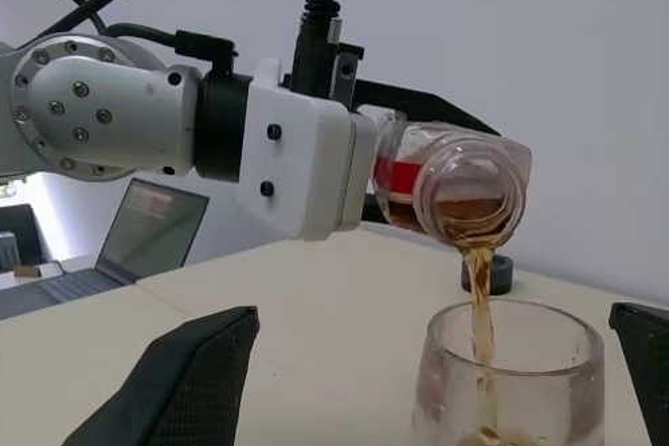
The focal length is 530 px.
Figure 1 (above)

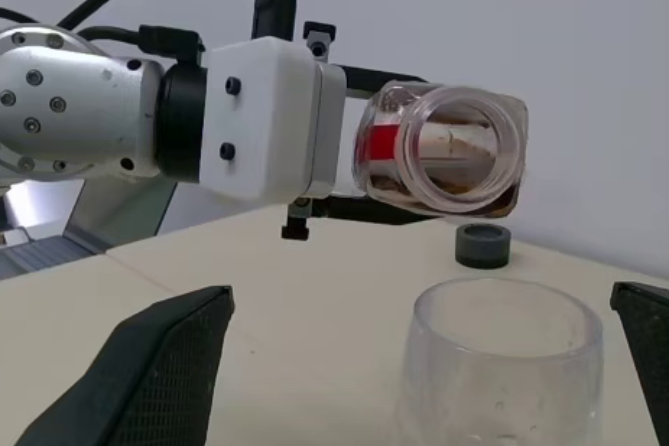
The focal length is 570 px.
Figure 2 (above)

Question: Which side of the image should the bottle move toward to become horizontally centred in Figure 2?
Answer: left

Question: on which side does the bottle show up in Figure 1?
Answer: right

